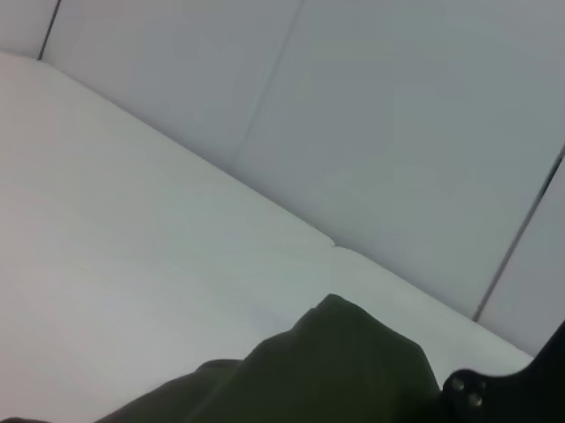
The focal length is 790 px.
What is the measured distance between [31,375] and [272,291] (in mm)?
311

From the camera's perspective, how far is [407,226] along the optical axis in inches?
38.08

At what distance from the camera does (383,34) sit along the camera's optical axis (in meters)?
0.976

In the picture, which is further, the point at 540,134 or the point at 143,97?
the point at 143,97

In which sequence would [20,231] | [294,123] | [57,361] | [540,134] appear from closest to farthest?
[57,361] < [20,231] < [540,134] < [294,123]

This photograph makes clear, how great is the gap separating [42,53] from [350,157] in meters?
0.547

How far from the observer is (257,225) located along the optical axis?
2.973 feet

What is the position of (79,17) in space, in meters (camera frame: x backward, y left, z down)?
(-1.211, 0.306, -0.294)

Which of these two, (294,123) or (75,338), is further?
(294,123)

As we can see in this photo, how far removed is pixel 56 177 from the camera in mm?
764

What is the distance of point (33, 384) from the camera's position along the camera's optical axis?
424mm

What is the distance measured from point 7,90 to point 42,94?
0.208 feet

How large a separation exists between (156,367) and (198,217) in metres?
0.353

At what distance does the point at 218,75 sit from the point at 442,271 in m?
0.412

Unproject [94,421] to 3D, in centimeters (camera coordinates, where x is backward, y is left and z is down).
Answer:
(-41.2, 9.7, 10.8)

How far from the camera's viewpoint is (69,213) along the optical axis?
0.687 meters

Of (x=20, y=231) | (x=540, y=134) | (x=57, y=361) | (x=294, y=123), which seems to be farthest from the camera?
(x=294, y=123)

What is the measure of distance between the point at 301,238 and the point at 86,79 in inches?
18.94

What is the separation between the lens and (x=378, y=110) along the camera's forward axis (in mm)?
982

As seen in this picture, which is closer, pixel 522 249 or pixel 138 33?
pixel 522 249

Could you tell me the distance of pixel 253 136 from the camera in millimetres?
1074

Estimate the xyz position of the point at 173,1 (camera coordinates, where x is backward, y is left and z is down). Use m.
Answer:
(-1.130, 0.155, -0.298)

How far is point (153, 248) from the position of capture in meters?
0.692
